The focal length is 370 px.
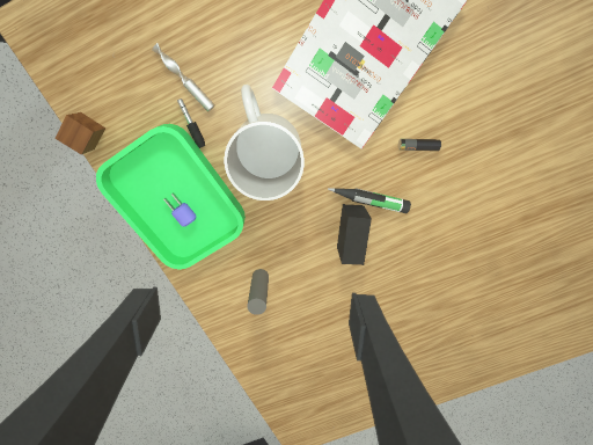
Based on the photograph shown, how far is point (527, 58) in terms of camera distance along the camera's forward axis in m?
0.44

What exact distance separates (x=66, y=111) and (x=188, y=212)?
0.18 m

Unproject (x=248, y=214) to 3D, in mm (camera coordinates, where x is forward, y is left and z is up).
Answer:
(500, 65, 10)

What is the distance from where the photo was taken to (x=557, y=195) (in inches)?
19.72

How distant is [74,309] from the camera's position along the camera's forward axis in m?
1.43

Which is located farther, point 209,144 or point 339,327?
point 339,327

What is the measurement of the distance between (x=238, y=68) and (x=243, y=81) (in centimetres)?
1.5

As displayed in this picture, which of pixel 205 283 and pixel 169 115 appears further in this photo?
pixel 205 283

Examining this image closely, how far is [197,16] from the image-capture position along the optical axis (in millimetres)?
411

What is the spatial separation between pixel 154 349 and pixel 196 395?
29.2 centimetres

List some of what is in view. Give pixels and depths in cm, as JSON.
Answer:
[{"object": "tray", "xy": [163, 177], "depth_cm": 47.5}, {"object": "box", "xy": [353, 234], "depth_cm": 46.0}, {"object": "book", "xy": [361, 59], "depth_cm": 41.5}, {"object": "plug", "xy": [192, 125], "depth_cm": 44.4}, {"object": "cylinder", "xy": [258, 292], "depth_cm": 47.5}, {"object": "marker", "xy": [374, 199], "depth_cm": 47.8}]

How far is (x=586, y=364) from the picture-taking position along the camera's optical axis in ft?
5.25

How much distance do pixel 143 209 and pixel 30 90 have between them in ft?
3.18

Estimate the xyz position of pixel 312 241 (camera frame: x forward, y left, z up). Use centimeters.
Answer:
(51.7, -2.2, -2.7)

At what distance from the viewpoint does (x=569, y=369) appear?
5.276 ft

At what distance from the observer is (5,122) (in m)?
1.17

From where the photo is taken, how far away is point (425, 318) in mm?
570
